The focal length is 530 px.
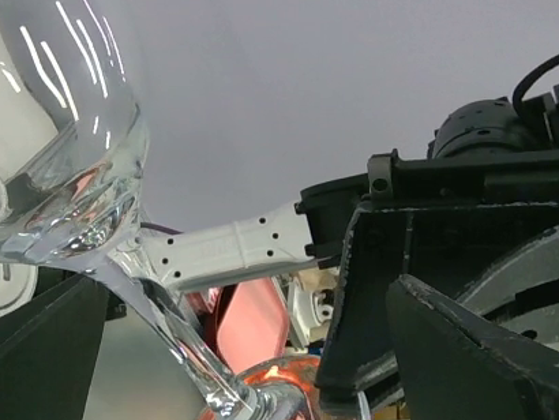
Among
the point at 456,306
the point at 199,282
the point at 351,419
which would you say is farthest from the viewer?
the point at 199,282

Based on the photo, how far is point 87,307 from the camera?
0.130 metres

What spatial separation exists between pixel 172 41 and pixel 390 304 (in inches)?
26.75

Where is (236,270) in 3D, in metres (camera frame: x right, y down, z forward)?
(-0.046, 0.064, 0.556)

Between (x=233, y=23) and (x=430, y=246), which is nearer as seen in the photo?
(x=430, y=246)

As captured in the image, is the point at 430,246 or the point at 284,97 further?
the point at 284,97

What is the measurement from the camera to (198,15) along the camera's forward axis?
72.1 cm

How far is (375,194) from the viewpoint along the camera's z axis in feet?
0.740

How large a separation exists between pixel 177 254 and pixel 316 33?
1.180 feet

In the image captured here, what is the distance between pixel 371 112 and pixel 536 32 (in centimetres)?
22.4

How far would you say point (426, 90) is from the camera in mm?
747

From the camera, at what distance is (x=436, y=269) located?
0.203m

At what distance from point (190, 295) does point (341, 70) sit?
498 mm

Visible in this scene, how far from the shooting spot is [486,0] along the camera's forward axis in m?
0.674

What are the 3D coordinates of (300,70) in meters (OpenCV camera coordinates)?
(0.028, -0.194, 0.749)

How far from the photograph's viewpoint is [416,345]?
12.4 cm

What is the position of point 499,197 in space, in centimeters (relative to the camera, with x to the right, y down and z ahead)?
(8.2, -0.5, 20.5)

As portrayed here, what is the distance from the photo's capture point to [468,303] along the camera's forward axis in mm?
181

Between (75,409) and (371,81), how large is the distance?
0.689 metres

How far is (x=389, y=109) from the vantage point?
76.9 cm

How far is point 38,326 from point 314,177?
0.761 m

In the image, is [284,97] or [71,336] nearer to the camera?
[71,336]

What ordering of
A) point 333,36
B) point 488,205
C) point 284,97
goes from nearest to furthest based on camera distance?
point 488,205 → point 333,36 → point 284,97
